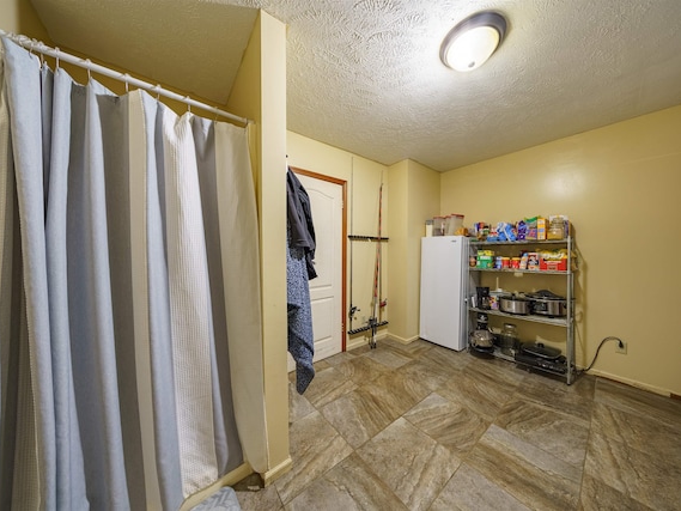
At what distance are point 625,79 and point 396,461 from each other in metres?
2.68

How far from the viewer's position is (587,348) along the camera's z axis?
6.38 ft

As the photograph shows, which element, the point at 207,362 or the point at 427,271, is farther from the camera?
the point at 427,271

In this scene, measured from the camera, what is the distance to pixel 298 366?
1.30 metres

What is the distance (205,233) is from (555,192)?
2958 mm

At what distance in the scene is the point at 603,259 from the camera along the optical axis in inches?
73.3

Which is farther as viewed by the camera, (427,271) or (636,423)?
(427,271)

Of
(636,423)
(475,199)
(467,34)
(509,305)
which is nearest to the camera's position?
(467,34)

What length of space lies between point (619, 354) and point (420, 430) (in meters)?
1.93

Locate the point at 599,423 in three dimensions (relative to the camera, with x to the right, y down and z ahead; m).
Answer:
(1.67, 1.08, 1.37)

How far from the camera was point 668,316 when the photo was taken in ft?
5.24

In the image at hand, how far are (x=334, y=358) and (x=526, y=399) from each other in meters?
1.65

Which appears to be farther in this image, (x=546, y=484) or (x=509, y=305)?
(x=509, y=305)

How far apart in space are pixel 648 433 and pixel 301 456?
6.79 ft

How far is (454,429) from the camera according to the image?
1401 millimetres

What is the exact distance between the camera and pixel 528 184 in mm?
2271

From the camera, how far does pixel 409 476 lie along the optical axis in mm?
1122

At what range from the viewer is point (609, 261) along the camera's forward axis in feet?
6.02

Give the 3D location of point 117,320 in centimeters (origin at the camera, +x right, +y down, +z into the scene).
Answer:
(-87, 25, 96)

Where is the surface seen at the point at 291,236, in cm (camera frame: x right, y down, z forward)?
(-26, -11, 130)

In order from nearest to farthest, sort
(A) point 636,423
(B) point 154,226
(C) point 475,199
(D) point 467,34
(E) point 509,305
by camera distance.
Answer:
1. (B) point 154,226
2. (D) point 467,34
3. (A) point 636,423
4. (E) point 509,305
5. (C) point 475,199

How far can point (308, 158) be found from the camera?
2.29 meters

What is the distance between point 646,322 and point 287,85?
10.8ft
